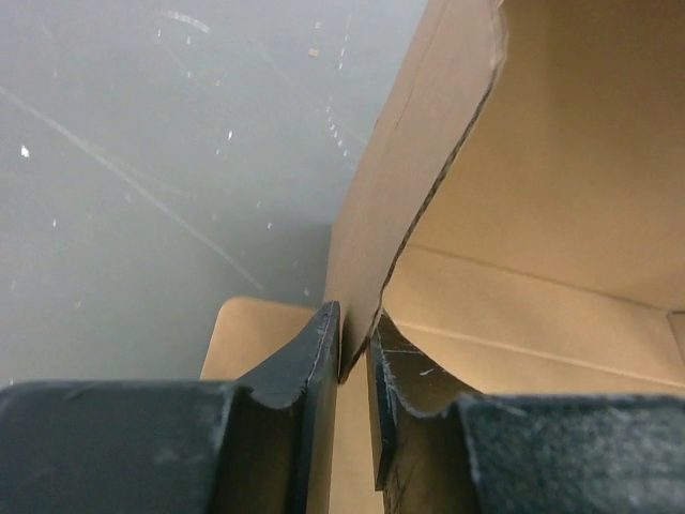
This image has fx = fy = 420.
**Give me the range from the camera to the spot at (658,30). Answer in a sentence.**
It's 5.8 inches away.

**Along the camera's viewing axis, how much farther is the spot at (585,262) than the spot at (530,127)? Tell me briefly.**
Something like 2.9 inches.

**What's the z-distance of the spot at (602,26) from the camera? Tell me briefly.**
Roughly 5.8 inches.

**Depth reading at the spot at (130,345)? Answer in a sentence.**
It's 7.3 inches away.

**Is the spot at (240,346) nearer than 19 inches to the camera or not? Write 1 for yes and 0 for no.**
1

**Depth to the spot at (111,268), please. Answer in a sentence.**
I'd say 8.0 inches.

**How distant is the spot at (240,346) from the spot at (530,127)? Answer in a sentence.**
They're about 6.5 inches apart.

